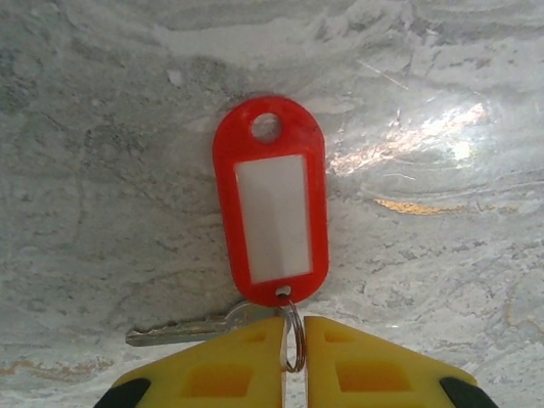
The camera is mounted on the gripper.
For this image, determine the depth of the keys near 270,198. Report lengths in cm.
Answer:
8.5 cm
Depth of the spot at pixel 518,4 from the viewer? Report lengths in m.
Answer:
0.073 m
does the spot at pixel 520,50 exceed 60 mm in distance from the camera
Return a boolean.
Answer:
true
